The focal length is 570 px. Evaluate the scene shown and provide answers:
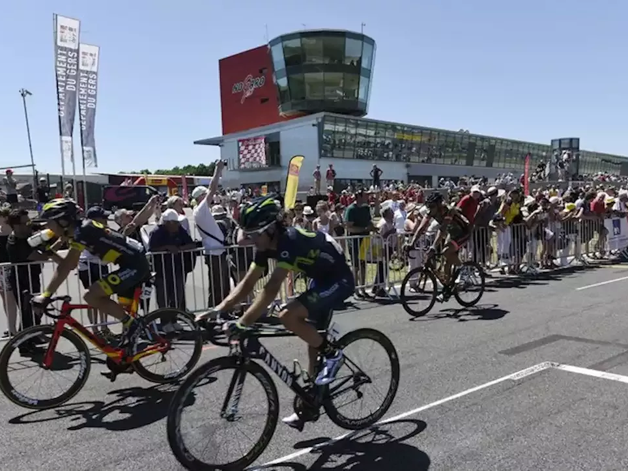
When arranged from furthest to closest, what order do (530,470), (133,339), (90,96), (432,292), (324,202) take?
(90,96), (324,202), (432,292), (133,339), (530,470)

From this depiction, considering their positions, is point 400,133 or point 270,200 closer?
point 270,200

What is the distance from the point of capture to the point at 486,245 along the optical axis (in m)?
12.5

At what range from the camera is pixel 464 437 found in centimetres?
414

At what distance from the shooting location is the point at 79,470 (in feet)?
12.9

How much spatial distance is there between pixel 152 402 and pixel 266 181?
202 feet

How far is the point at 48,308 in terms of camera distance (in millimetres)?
5425

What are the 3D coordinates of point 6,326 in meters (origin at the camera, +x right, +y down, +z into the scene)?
(-4.42, 1.31, 8.35)

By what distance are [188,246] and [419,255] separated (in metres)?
4.97

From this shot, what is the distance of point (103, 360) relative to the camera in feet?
22.1

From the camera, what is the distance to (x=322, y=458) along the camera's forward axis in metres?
3.95

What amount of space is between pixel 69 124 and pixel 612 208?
22.7 meters

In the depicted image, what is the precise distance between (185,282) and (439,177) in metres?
65.9

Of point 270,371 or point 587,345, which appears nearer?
point 270,371

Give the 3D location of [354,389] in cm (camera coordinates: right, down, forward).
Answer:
(32, 119, 440)

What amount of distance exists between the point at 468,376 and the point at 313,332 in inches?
88.5

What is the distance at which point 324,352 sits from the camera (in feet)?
13.8

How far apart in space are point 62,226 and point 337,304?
286cm

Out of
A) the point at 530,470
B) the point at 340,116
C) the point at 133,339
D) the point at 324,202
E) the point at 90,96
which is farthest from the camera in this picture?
the point at 340,116

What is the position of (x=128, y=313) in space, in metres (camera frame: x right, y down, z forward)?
(-1.83, 0.78, 5.71)

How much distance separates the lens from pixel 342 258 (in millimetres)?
4225

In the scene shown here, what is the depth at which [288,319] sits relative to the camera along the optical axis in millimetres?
3961

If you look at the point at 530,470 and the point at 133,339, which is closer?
the point at 530,470
